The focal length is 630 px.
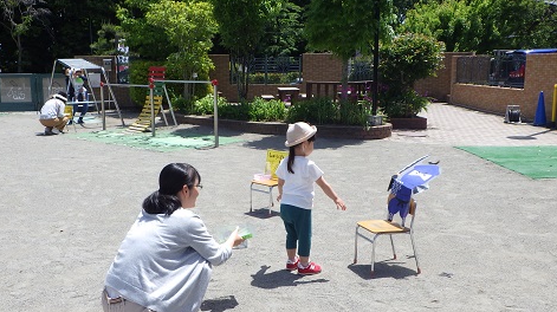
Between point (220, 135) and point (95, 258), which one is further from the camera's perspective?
point (220, 135)

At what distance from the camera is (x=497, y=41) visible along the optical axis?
29.4m

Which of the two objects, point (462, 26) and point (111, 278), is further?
point (462, 26)

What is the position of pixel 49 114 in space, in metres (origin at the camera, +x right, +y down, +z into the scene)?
(-6.23, -1.14, 16.89)

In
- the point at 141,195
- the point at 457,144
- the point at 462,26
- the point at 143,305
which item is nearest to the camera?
the point at 143,305

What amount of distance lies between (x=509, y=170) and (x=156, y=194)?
8554 mm

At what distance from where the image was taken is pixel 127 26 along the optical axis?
2385cm

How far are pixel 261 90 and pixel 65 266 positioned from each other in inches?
809

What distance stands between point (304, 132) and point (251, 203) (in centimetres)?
293

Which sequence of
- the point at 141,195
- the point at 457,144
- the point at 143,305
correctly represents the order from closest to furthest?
the point at 143,305, the point at 141,195, the point at 457,144

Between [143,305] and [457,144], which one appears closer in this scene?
[143,305]

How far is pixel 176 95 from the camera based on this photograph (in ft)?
72.8

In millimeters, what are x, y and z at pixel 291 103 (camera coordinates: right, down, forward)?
(425, -1738, 20888)

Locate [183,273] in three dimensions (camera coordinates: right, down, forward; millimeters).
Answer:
(-674, 839, 4458)

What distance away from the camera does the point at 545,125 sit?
18.3 metres

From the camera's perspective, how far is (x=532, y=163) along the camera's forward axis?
12127mm

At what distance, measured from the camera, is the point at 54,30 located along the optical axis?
109 feet

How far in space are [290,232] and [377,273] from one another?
937mm

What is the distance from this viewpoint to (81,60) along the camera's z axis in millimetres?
21213

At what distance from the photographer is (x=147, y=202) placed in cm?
453

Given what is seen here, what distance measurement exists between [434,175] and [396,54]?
12589mm

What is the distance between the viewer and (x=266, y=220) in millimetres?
8108

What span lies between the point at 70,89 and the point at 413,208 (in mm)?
18332
